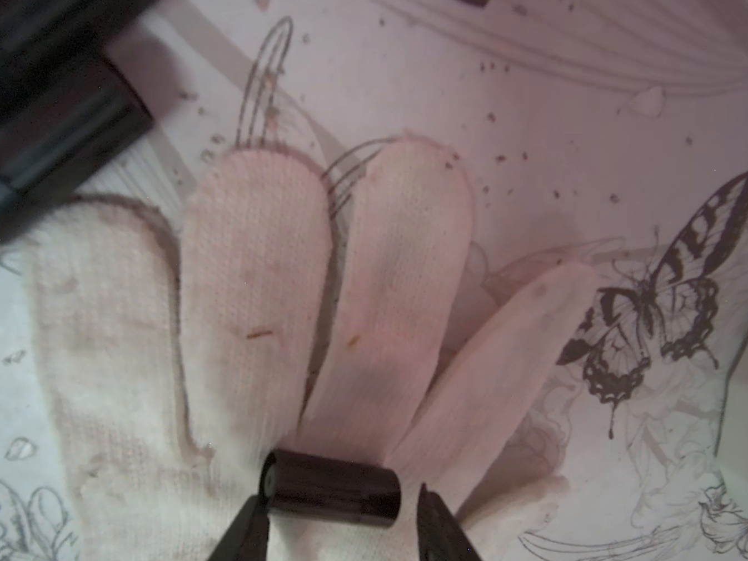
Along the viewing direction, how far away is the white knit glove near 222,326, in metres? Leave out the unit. 0.088
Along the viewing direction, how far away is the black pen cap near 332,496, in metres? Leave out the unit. 0.088
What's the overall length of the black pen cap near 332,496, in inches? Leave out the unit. 1.4
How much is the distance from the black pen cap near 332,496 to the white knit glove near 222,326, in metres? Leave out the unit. 0.045
